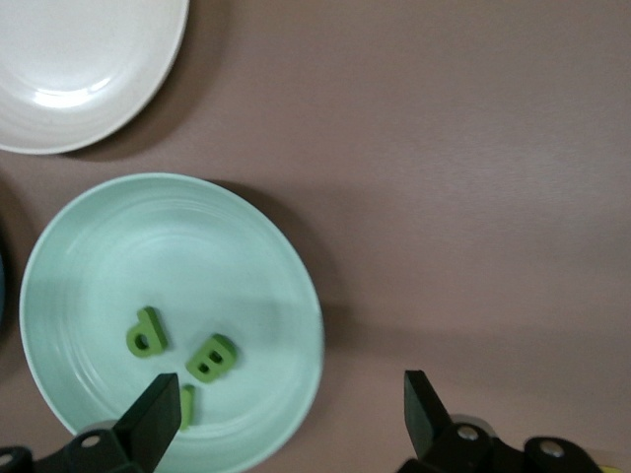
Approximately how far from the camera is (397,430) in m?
0.251

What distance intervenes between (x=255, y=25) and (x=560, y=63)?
179 millimetres

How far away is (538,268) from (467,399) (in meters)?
0.094

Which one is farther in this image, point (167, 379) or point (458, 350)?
point (458, 350)

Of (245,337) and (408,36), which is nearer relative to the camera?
(408,36)

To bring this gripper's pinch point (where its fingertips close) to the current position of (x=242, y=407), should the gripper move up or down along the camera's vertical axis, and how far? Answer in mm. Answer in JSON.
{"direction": "down", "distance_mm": 54}

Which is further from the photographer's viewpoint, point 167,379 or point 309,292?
point 309,292

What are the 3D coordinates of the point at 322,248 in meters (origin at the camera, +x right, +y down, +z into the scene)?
(0.003, 0.007, 0.243)

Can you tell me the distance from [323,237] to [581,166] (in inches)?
6.13

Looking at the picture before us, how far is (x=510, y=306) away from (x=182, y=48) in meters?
0.260

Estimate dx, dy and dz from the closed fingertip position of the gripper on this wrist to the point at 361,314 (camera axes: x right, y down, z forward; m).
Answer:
(0.039, -0.011, 0.081)

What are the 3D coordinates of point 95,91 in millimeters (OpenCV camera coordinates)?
(-144, -95, 245)

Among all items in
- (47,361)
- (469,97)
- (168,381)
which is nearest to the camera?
(168,381)

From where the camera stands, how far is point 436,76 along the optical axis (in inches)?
8.74

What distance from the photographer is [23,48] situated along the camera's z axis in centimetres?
25.0

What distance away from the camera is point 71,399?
0.255 metres

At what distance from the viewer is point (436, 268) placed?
23.5 cm

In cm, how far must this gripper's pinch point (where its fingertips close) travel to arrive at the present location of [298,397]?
8.3

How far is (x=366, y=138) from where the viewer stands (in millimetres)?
231

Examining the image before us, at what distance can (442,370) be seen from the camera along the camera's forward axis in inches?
9.54

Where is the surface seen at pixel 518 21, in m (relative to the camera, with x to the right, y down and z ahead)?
(0.113, -0.123, 0.213)

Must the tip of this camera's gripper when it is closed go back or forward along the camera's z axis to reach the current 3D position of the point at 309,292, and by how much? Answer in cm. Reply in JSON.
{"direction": "forward", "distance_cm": 6.0}

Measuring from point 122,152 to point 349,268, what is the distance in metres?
0.168

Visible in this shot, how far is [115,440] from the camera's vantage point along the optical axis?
0.104 meters

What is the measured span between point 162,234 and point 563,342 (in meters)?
0.261

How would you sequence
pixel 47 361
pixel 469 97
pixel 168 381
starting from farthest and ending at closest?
pixel 47 361 → pixel 469 97 → pixel 168 381

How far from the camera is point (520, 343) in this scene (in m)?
0.234
